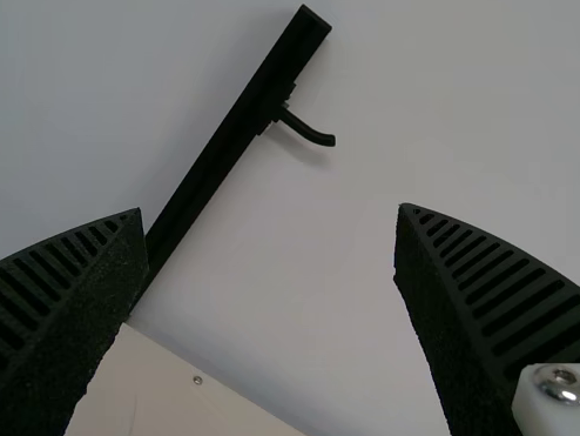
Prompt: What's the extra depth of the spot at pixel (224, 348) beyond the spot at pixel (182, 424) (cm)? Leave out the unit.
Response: 12.8

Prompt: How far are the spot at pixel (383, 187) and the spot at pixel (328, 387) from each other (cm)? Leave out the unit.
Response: 32.1

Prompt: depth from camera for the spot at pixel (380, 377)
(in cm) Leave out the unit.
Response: 68.0

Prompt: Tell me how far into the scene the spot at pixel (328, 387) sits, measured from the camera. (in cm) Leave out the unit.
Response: 69.2

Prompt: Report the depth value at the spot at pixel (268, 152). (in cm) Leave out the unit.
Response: 57.6

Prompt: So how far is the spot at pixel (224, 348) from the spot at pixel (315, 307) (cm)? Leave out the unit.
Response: 15.1

